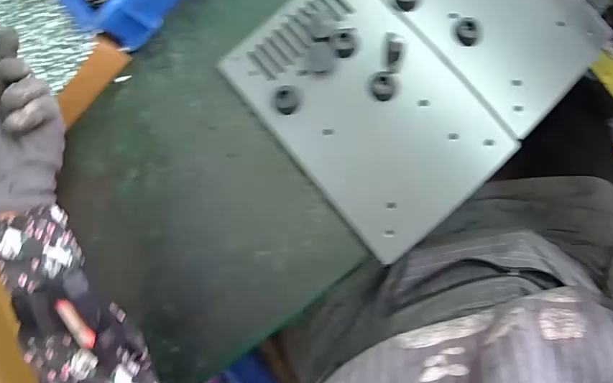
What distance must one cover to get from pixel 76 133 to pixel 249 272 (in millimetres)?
240

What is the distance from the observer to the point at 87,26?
336 millimetres

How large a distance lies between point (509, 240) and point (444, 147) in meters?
0.175

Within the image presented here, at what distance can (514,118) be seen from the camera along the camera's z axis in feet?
1.113

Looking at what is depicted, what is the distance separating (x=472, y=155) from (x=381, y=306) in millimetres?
188

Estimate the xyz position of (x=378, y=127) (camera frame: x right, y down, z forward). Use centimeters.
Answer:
(5.9, -5.2, 35.7)

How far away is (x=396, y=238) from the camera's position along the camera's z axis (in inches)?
14.02

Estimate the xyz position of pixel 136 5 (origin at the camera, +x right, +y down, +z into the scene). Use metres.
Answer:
(-0.153, -0.165, 0.350)

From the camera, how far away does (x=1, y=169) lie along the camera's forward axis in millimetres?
258

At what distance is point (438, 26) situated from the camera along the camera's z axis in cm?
35.1

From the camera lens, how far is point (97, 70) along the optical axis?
0.404m

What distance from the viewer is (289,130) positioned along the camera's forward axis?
1.204 feet

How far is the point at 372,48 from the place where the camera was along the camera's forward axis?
1.176 ft

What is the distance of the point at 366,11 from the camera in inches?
14.13

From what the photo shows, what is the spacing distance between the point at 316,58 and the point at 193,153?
0.141 meters

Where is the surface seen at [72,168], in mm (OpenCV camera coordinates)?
(-252, -19, 430)
